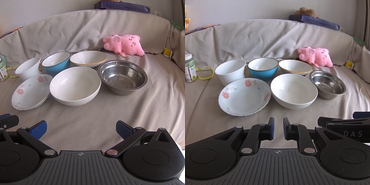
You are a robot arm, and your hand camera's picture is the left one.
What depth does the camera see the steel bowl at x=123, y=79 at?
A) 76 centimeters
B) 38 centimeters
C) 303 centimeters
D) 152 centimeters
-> B
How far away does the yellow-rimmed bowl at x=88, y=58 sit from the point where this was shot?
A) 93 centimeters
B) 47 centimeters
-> B
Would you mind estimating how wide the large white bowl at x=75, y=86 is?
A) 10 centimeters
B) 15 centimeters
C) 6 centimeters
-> B
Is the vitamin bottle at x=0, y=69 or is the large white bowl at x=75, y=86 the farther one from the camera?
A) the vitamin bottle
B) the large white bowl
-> A
